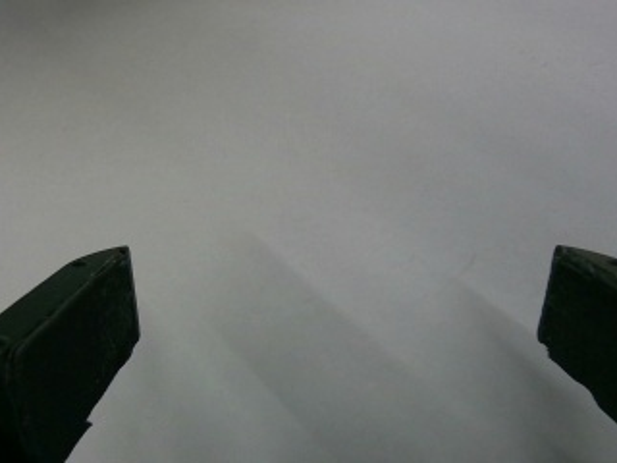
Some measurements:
Depth of pixel (110, 427) from the viewer? Answer in centimeters. Digits only. -> 11.3
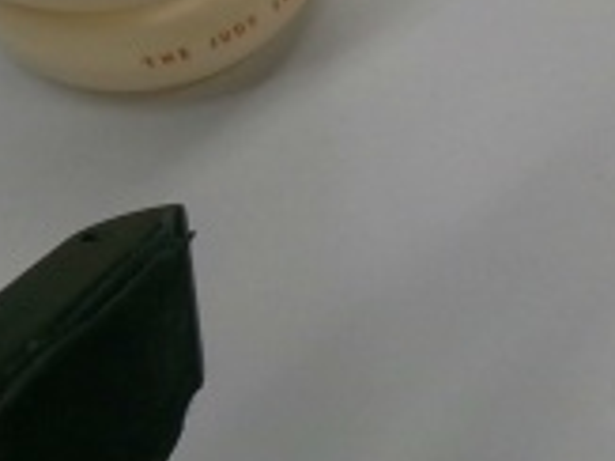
Depth of pixel (375, 137) from the viewer? Answer in centimeters. Digits only. -> 22.8
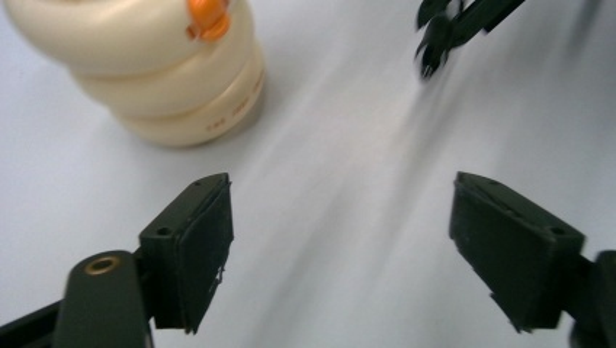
Depth of pixel (581, 293) from the viewer? Answer in centimeters. Digits only. -> 6.3
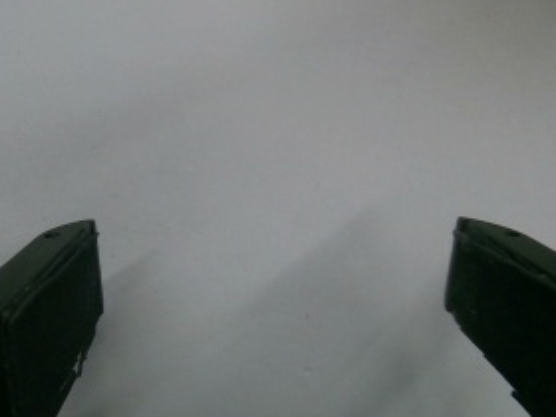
Depth of pixel (132, 217) from the viewer? Answer in centimeters. Digits only. -> 11.8
